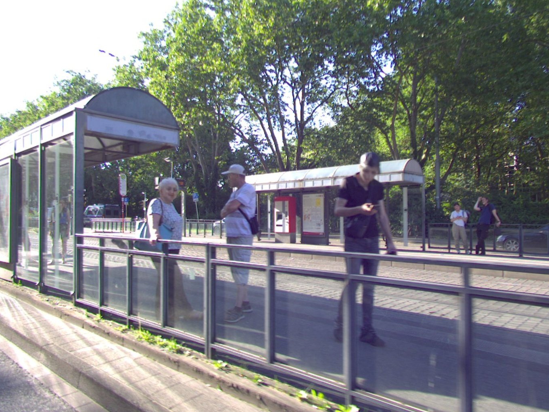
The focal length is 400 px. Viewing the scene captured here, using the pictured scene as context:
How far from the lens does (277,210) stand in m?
17.9

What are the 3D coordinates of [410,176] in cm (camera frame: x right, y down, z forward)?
(446, -94, 1306)

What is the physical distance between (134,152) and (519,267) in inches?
354

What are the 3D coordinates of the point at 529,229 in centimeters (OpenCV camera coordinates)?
(748, 66, 1153)

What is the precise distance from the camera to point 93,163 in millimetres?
8832

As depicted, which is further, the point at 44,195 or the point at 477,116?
the point at 477,116

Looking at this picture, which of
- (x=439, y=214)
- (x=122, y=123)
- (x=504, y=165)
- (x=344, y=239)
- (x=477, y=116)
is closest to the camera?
(x=344, y=239)

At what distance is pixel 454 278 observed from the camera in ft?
32.0

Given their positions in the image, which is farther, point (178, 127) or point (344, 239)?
point (178, 127)

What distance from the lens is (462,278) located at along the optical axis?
950 centimetres

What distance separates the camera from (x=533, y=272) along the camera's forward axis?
9.22 metres

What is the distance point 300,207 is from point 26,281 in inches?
465

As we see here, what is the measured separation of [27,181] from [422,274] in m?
8.90

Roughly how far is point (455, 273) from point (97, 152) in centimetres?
917

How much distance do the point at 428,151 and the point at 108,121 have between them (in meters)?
23.3

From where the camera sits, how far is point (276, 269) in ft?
37.8

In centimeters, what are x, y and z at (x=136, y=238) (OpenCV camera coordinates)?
(-148, 34, 438)

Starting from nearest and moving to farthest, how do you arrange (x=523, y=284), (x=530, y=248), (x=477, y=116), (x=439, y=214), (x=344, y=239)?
(x=344, y=239), (x=523, y=284), (x=530, y=248), (x=439, y=214), (x=477, y=116)

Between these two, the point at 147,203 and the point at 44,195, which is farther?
the point at 44,195

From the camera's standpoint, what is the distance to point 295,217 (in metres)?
17.8

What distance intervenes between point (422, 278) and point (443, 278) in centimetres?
58

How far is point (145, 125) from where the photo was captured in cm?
631

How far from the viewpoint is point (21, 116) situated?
60641 millimetres
